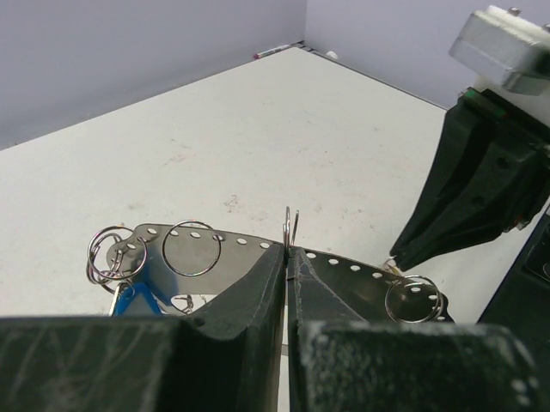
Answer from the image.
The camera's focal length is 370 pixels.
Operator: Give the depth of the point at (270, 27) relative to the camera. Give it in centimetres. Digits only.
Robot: 95.1
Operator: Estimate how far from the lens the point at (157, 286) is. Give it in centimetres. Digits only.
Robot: 16.0
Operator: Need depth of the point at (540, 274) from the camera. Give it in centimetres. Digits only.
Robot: 45.7
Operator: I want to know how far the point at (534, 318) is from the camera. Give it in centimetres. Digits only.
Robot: 41.5
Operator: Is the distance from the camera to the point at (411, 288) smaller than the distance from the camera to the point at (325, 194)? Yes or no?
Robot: yes
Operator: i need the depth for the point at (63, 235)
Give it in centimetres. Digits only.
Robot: 50.0
